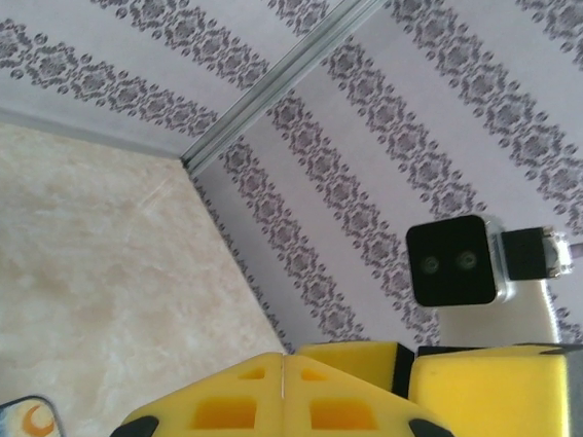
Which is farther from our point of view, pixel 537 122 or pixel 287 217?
pixel 287 217

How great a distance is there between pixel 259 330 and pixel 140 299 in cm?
21.8

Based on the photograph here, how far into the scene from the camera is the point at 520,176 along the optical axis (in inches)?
23.15

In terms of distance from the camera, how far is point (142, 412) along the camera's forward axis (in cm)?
6.4

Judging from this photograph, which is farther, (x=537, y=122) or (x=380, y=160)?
(x=380, y=160)

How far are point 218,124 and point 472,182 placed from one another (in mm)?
465

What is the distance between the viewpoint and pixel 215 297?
591 millimetres

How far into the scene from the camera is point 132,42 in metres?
0.531

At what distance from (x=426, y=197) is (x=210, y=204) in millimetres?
413

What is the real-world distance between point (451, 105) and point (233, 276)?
438mm

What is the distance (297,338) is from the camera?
0.721 meters

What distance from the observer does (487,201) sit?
606mm

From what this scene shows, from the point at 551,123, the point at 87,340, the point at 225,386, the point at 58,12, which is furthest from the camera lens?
the point at 551,123

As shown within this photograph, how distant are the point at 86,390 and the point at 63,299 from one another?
0.093 m

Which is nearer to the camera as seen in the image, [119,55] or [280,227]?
[119,55]

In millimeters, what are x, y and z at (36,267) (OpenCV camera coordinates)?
(-253, 49, 391)

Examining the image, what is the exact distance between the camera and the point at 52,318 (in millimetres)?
373

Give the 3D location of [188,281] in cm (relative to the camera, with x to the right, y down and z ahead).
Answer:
(-14.5, 8.8, 56.5)

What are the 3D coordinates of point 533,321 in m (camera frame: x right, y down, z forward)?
(0.103, 0.044, 0.173)

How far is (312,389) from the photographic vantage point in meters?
0.073

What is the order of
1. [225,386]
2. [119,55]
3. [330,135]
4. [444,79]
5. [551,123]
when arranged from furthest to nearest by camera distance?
[330,135] > [444,79] > [551,123] > [119,55] > [225,386]

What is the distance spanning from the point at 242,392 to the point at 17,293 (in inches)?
14.90

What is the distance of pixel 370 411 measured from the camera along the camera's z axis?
0.223 feet
